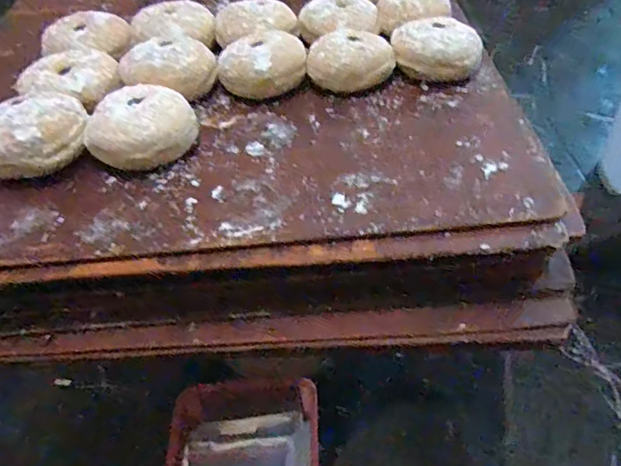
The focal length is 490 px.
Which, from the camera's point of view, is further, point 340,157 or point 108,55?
point 108,55

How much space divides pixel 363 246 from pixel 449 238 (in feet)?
0.205

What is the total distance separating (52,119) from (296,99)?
0.210 m

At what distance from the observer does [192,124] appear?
42.0cm

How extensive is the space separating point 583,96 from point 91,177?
1286 mm

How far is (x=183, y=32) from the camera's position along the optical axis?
51.9cm

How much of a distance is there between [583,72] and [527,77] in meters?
0.144

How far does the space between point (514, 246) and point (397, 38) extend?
0.264 m

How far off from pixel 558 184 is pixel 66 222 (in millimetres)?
381

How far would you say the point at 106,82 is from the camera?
1.538ft

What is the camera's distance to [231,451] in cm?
67.3

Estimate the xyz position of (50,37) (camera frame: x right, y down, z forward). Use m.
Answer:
(-0.273, -0.206, 0.537)

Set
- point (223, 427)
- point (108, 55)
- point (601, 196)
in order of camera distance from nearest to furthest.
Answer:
point (108, 55) < point (223, 427) < point (601, 196)

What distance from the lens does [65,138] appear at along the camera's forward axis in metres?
0.414

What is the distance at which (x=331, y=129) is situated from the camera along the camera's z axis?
44.2cm

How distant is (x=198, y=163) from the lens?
422mm

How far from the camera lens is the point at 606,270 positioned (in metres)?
0.798

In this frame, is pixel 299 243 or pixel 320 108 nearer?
pixel 299 243

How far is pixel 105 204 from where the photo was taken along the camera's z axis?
396 mm

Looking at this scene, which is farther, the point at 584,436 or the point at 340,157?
the point at 584,436

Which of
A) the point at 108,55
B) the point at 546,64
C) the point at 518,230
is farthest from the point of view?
the point at 546,64

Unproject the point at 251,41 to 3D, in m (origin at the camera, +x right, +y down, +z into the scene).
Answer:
(-0.057, -0.185, 0.479)

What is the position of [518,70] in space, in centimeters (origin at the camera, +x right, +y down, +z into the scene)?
(59.3, -46.3, 136.0)
